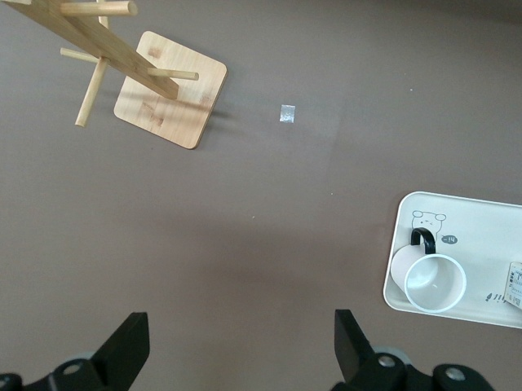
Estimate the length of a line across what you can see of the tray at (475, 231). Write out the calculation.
True span ≈ 21.8 cm
Edge pixels: (451, 317), (468, 199)
Span in pixels = √((468 − 451)² + (317 − 199)²) = 119 px
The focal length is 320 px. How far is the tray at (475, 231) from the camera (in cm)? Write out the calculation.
Depth = focal length × true span / span in pixels = 320 × 21.8 / 119 = 58.6 cm
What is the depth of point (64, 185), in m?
0.58
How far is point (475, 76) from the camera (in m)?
0.53
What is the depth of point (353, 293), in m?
0.58
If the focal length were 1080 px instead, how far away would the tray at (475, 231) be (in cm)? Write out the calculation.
Depth = focal length × true span / span in pixels = 1080 × 21.8 / 119 = 197.8 cm
